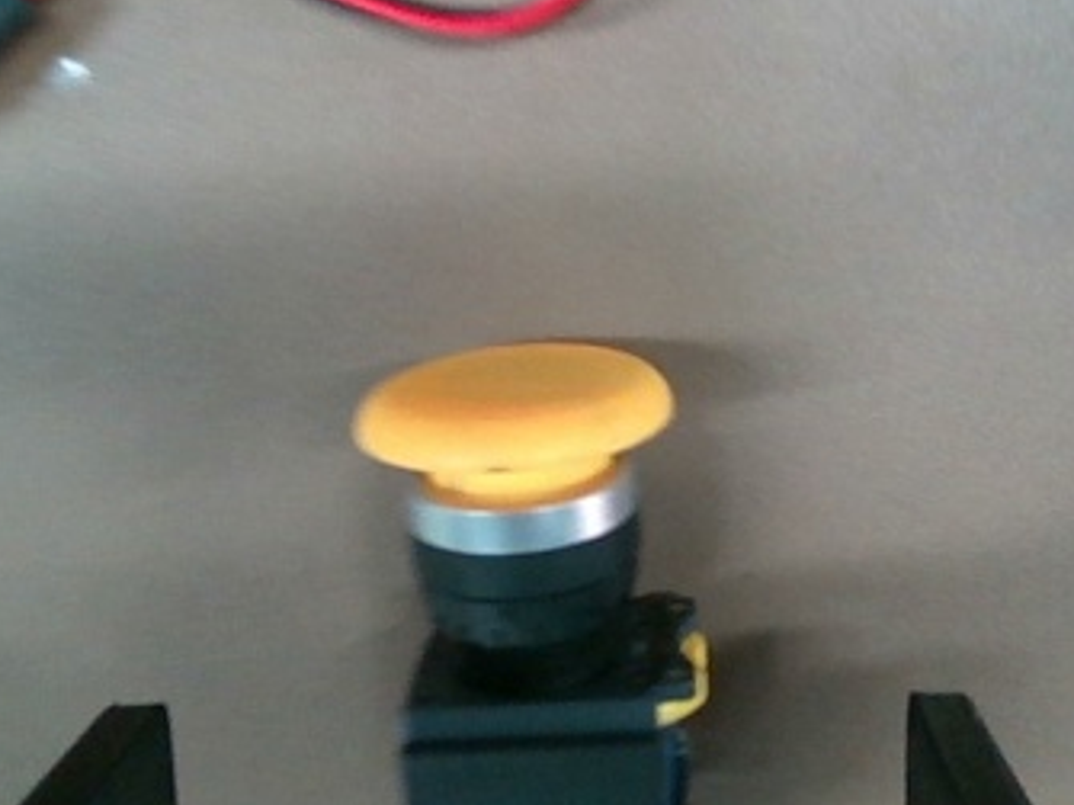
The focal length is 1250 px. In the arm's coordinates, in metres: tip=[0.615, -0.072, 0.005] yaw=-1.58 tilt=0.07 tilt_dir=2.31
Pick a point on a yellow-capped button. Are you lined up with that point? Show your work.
Yellow-capped button: at (520, 678)
Spot straight below the gripper: (547, 727)
Offset right in the image ≈ -0.002 m
Offset up in the image ≈ 0.011 m
Image right, in the arm's axes = (cos(yaw), sin(yaw)) = (cos(-1.58), sin(-1.58)) = (-0.009, -1.000)
Image up, in the arm's axes = (-sin(yaw), cos(yaw)) = (1.000, -0.009)
Move = offset right · image right + offset up · image up = -0.002 · (-0.009, -1.000) + 0.011 · (1.000, -0.009) = (0.011, 0.002) m
Target = tip + move = (0.615, -0.072) + (0.011, 0.002) = (0.626, -0.070) m
Distance to move = √(0.011² + 0.002²) = 0.011 m
Lined up (within 0.02 m)? 0.011 < 0.02, so yes
